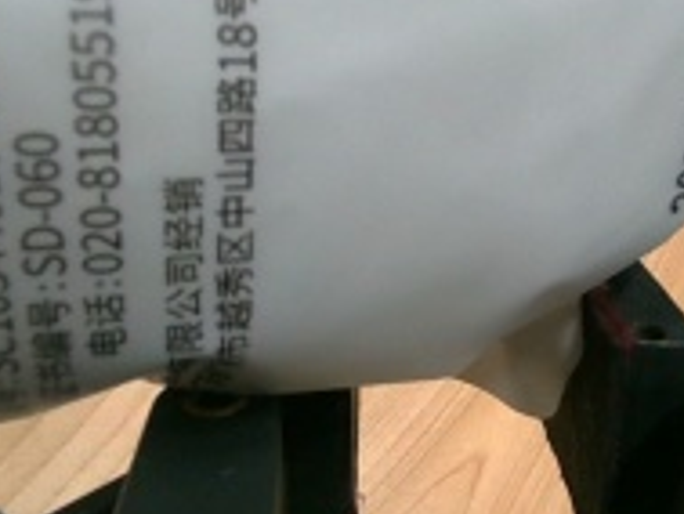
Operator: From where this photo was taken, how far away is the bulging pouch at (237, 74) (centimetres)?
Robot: 5.3
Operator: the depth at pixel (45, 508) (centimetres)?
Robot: 19.0
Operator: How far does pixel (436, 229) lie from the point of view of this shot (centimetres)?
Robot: 6.4
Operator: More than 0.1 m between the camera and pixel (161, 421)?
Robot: nope
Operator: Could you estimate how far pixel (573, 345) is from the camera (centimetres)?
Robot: 8.2
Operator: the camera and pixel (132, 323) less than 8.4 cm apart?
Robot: yep
